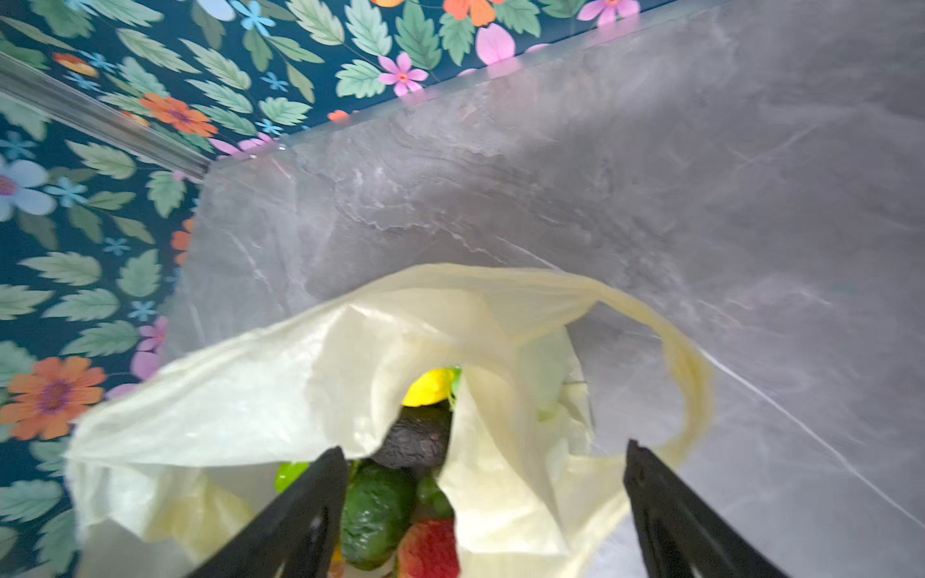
Question: Measure the sideways offset of the yellow fruit at (429, 396) from the jaws. Use centimeters.
Answer: 3.9 left

Question: What is the lateral distance, with direction, from the gripper tips to the avocado at (416, 442)? Use centimeters.
Answer: 4.9 left

Question: How much more forward travel do the fingers need to be level with the yellow fruit at (429, 396)? Use centimeters.
Answer: 12.3

